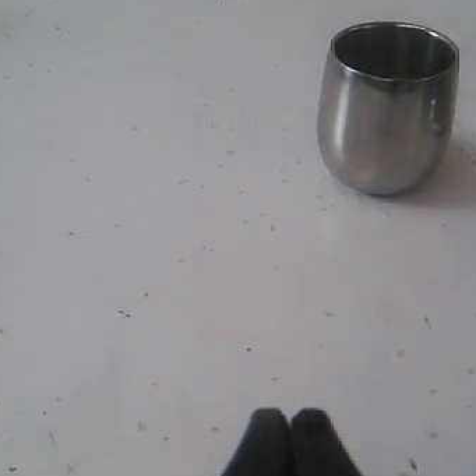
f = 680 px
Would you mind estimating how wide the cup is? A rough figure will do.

~0.08 meters

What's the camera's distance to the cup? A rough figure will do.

~0.36 meters

